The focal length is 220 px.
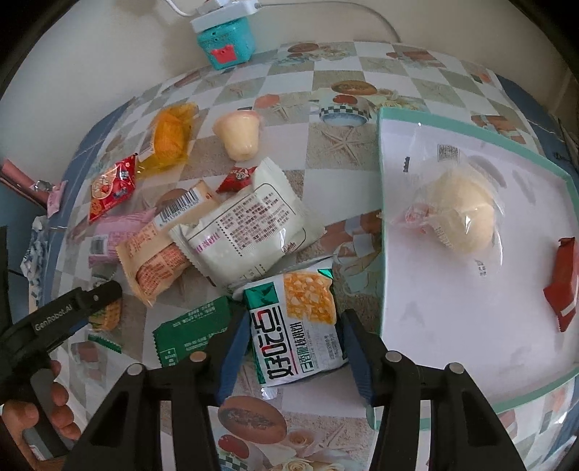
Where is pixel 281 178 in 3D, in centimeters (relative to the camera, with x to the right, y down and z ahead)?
(-0.8, -5.1, 14.0)

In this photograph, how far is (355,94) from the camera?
19.5 cm

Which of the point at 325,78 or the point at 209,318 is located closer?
the point at 209,318

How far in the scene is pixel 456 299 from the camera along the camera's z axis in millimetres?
122

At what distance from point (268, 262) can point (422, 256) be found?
105 mm

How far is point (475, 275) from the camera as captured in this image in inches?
4.82

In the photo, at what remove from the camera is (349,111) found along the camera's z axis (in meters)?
0.187

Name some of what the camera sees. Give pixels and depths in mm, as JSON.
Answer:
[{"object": "white-and-green snack packet", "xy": [295, 328], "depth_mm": 114}, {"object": "tray", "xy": [446, 320], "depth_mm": 120}]

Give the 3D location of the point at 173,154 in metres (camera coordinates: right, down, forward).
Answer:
(-0.126, -0.105, 0.191)

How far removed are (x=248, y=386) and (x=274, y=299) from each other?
2.85 inches

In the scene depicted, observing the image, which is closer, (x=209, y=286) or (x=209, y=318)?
(x=209, y=318)

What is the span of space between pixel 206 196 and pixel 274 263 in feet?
0.236

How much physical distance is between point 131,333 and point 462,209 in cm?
27.5

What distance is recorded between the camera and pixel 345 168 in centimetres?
16.8

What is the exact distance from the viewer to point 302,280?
4.64 inches

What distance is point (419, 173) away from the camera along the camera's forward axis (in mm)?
114

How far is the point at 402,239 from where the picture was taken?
141mm

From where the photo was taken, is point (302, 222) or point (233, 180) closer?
point (302, 222)
